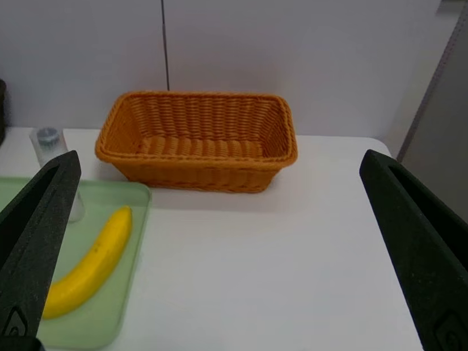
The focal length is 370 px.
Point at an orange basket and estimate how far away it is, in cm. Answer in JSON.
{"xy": [198, 140], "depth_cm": 67.4}
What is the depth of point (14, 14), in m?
0.59
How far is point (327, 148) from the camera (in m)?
0.65
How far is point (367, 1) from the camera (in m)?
0.53
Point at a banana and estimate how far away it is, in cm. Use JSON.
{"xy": [72, 291], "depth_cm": 41.6}
